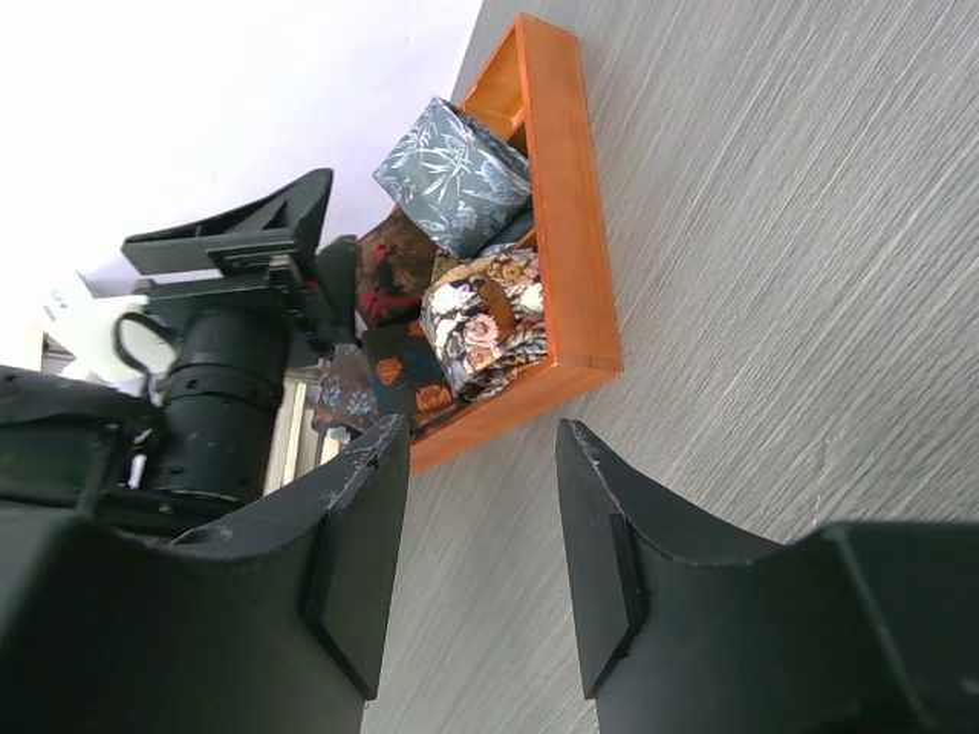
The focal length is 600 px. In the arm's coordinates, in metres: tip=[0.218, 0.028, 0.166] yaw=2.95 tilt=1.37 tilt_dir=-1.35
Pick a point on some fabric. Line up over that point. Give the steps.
Fabric: at (456, 179)
Going straight down, the gripper lands at: (865, 462)
Gap right in the picture ≈ -0.172 m
Gap up in the picture ≈ 0.182 m
Picture right, in the arm's axes = (cos(yaw), sin(yaw)) = (cos(2.95), sin(2.95)) = (-0.982, 0.190)
Picture up, in the arm's axes = (-sin(yaw), cos(yaw)) = (-0.190, -0.982)
Move = gap right * picture right + gap up * picture up = -0.172 * (-0.982, 0.190) + 0.182 * (-0.190, -0.982) = (0.134, -0.211) m
New position = tip + move = (0.218, 0.028) + (0.134, -0.211) = (0.352, -0.183) m
Distance to move = sqrt(0.134^2 + (-0.211)^2) = 0.250 m
Lined up to begin with (within 0.02 m)? 0.250 >= 0.02, so no
